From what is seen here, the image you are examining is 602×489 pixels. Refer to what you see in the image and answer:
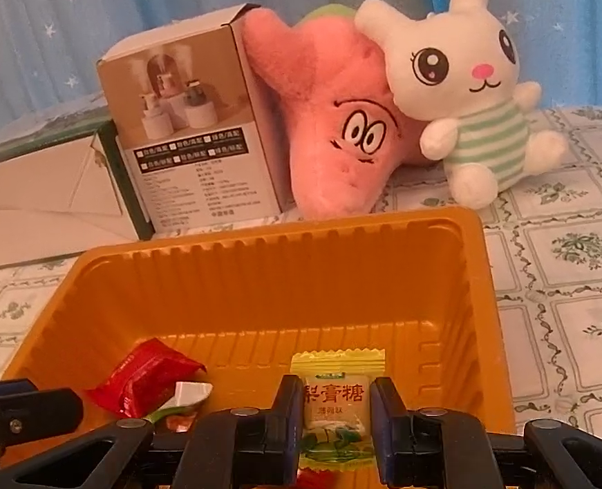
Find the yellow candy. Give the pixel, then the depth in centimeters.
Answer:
[338,406], 13.3 centimeters

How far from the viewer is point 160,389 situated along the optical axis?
11.59 inches

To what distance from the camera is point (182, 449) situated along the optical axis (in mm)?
83

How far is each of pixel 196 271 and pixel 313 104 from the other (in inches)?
7.50

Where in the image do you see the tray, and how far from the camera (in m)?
(281, 244), 0.312 m

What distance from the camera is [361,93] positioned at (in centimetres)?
42.5

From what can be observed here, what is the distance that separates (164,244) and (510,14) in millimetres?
457

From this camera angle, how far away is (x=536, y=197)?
407 millimetres

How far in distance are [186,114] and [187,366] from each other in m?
0.234

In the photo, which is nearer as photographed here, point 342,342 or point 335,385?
point 335,385

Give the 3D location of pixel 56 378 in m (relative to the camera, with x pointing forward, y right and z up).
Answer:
(0.293, -0.156, -0.082)

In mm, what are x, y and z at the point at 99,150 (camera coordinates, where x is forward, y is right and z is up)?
(446, -185, 87)

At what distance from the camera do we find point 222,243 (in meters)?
0.322

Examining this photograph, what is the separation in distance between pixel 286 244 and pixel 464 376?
0.440 ft

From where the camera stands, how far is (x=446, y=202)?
434 mm

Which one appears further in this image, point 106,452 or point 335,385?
point 335,385

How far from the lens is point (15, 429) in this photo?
15.9 centimetres

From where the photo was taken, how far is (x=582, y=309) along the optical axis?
290mm

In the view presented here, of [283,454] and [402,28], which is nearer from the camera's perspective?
[283,454]
